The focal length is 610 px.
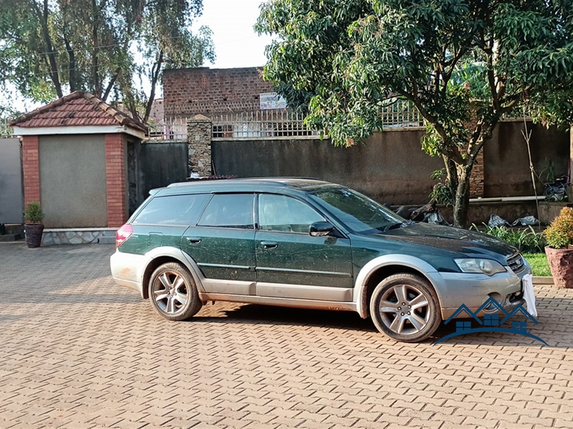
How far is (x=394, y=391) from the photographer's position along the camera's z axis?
16.2 feet

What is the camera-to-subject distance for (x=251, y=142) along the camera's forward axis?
1706 cm

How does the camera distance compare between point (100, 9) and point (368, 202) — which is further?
point (100, 9)

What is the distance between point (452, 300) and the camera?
19.7 feet

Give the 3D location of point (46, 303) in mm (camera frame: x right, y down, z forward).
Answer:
(-3547, 1321, 8953)

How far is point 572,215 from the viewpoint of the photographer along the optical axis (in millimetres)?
8516

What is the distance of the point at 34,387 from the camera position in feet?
17.5

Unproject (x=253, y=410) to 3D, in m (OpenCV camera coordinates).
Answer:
(-0.25, 1.50, 4.64)

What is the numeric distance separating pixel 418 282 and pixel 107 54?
23.4m

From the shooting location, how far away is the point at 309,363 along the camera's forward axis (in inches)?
225

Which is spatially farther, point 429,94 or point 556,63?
point 429,94

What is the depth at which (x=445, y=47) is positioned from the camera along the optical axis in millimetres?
11453

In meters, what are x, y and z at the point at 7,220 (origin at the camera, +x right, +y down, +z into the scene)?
(-8.11, 0.18, 17.59)

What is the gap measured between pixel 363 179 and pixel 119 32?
1529 centimetres

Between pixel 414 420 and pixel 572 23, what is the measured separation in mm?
7680

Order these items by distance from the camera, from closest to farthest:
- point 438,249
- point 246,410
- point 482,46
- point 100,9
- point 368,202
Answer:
1. point 246,410
2. point 438,249
3. point 368,202
4. point 482,46
5. point 100,9

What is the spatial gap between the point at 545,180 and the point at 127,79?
64.5ft

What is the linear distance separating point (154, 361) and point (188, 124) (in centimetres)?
1182

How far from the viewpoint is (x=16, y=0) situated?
23938 millimetres

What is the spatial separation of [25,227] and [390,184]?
957cm

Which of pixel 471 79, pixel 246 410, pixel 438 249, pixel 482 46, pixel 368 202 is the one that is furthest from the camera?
pixel 471 79

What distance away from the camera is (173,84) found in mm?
27656
